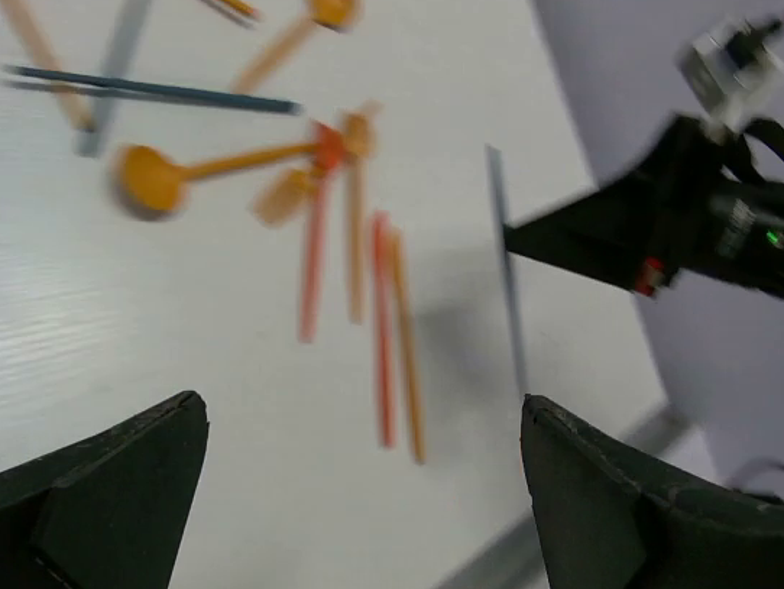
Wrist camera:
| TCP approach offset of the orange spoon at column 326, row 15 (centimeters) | 42.0 |
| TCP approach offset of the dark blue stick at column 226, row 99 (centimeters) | 28.3 |
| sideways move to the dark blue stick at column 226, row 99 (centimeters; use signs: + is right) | -10.0 |
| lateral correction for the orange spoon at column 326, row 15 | left |
